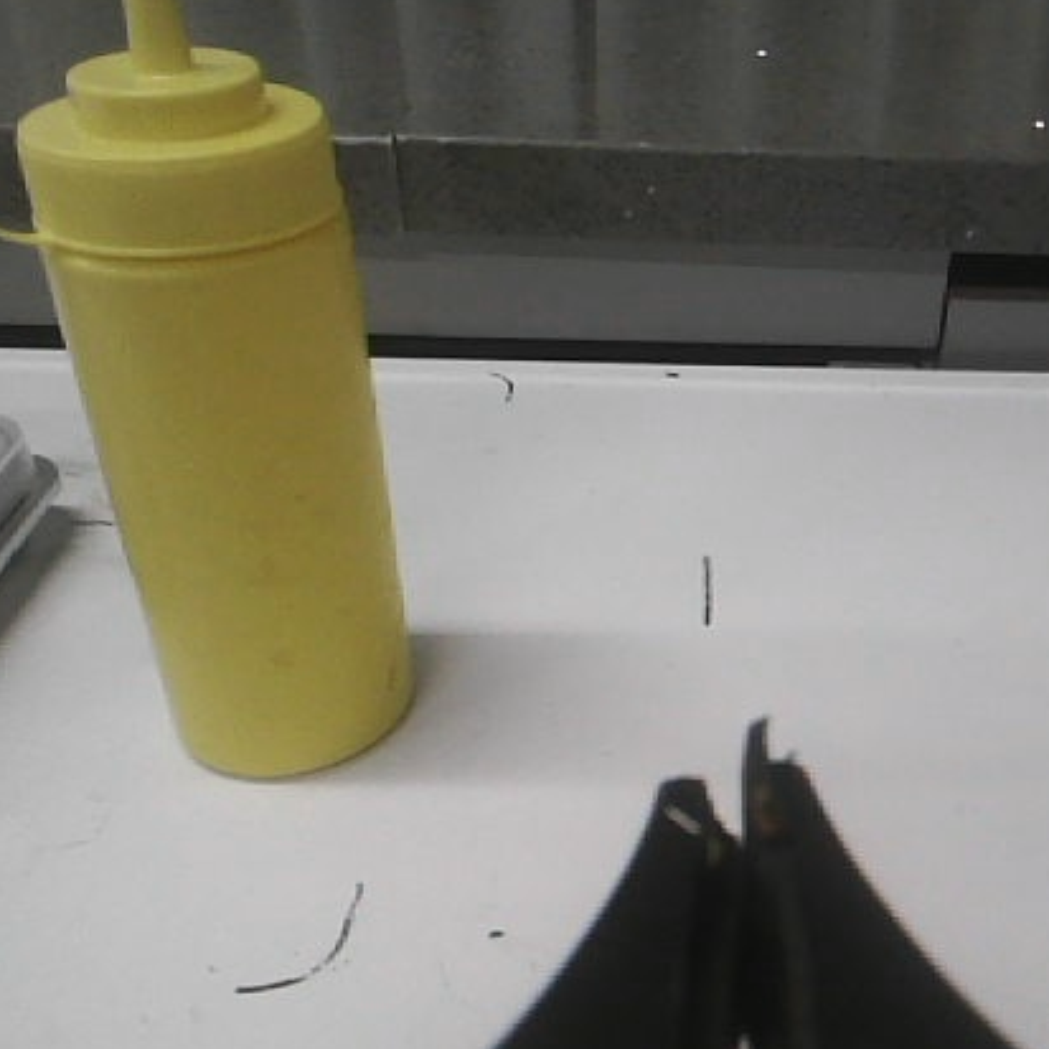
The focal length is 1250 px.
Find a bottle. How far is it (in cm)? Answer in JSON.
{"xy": [181, 176], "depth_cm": 24.2}
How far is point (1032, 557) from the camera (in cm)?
42.7
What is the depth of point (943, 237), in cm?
50.2
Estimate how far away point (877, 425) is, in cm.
50.3
